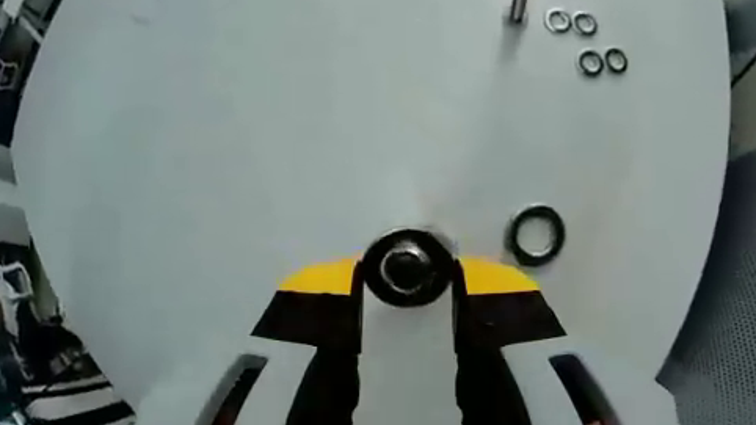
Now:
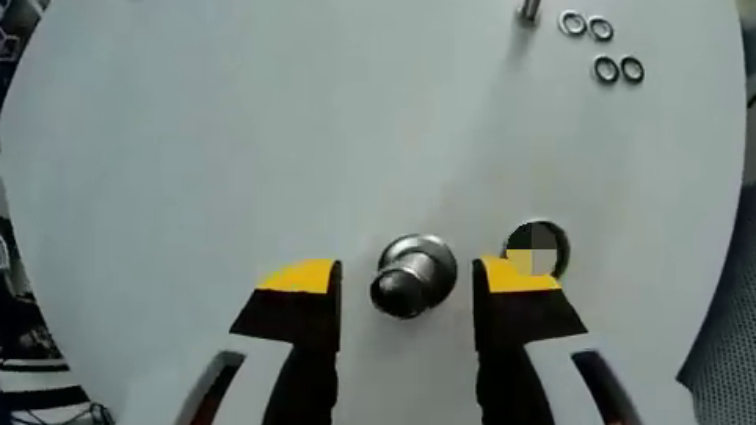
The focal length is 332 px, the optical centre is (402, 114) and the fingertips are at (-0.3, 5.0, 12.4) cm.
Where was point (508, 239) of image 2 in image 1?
[508, 224]
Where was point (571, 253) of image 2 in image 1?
[566, 236]
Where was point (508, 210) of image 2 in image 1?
[508, 200]
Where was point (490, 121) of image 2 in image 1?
[486, 119]
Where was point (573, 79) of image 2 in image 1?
[560, 73]
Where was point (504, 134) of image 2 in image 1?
[500, 129]
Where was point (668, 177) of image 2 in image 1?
[651, 161]
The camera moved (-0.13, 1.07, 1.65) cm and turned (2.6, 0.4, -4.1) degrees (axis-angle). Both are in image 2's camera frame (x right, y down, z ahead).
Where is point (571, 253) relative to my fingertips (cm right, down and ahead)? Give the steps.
In image 1: (566, 236)
Lens distortion: too large to triangulate
Depth ≈ 14.2 cm
Right of the camera ≈ 8.5 cm
Down from the camera ≈ 7.0 cm
Offset = (right, down, depth) - fingertips = (8.5, 7.0, 14.2) - (-0.3, 5.0, 12.4) = (8.8, 2.0, 1.8) cm
Between the fingers? no
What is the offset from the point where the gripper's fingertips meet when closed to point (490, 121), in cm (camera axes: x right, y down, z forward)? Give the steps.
In image 1: (486, 119)
Lens distortion: small
Without the rotation = (486, 119) rotated by (-2.6, -0.4, 4.1) degrees = (483, 140)
Parallax in y = 140 - 121 = 19 px
Pixels from centre = 140 - 114 = 26 px
Depth = (focal length · move down - pixels from centre · move ahead) / parallax = (332 · 1.07 - 26 · 1.65) / 19 = (355.24 - 42.9) / 19 = 312.34 / 19 = 16.4 cm
Right of the camera = (x - centre x) · depth / focal length = (490 - 402) · 16.4 / 332 = 4.3 cm
Down from the camera = (y - centre y) · depth / focal length = (121 - 114) · 16.4 / 332 = 0.3 cm
Offset = (right, down, depth) - fingertips = (4.3, 0.3, 16.4) - (-0.3, 5.0, 12.4) = (4.6, -4.7, 4.0) cm
Between the fingers? no
